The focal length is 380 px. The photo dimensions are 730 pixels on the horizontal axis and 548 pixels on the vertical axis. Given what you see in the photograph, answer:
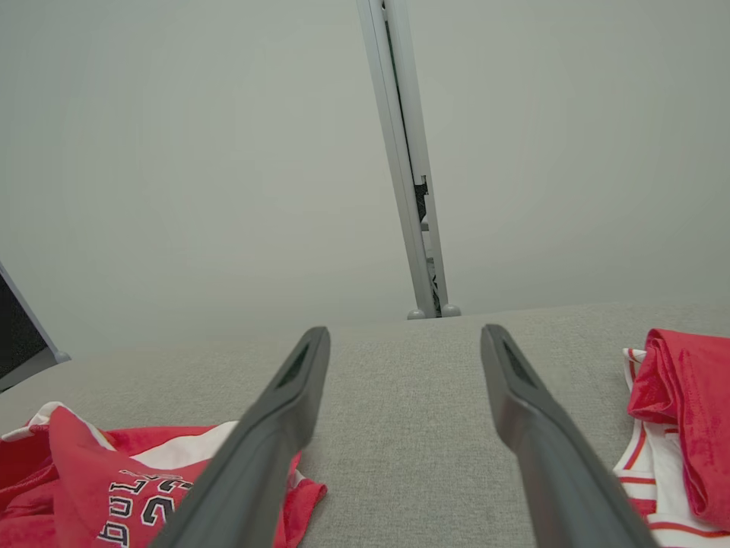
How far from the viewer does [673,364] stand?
0.222m

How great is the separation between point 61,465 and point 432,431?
9.67 inches

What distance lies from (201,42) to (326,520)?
28.82 inches

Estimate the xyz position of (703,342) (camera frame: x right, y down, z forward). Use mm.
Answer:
(241, 48, 239)

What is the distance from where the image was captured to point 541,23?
54.4cm

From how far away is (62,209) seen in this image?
0.856 metres

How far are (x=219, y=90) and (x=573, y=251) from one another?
0.679 metres

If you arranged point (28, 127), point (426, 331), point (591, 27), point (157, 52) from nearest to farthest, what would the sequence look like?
point (426, 331) < point (591, 27) < point (157, 52) < point (28, 127)

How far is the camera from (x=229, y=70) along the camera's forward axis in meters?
0.671

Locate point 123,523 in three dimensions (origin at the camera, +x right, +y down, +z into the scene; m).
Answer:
(-0.130, 0.133, 0.199)

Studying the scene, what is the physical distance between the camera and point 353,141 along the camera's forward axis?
666 mm

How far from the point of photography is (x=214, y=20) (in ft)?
2.125

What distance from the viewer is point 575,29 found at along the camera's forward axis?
53.5 cm

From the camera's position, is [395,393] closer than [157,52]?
Yes

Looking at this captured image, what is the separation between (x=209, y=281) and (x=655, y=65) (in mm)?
882

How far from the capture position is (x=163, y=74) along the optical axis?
0.699 m

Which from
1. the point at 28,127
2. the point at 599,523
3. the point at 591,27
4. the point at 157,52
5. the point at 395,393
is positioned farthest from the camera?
the point at 28,127

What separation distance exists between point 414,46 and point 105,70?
547 mm

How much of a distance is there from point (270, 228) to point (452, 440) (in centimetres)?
59.8

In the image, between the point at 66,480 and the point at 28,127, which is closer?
the point at 66,480

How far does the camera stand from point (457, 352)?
365mm

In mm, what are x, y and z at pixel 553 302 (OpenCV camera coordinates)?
(363, 54, 692)

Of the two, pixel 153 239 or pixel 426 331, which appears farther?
pixel 153 239
